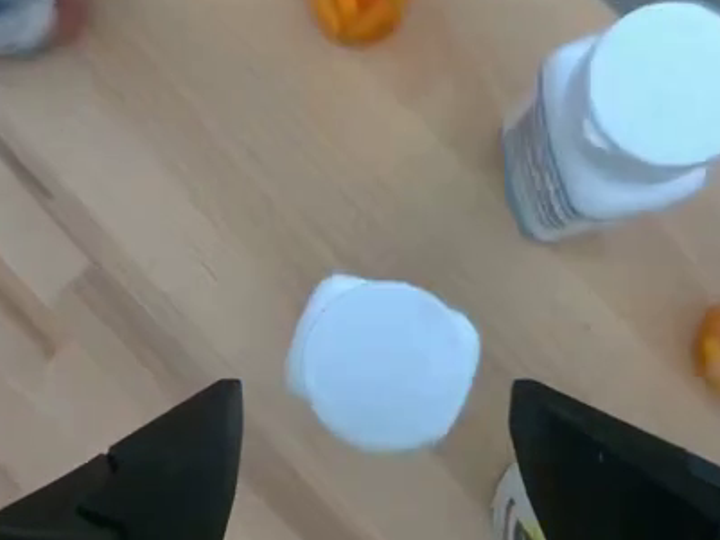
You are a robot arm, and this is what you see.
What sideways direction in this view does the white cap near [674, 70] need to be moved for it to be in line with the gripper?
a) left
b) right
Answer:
a) left
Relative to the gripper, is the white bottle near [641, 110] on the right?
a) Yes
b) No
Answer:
a) Yes
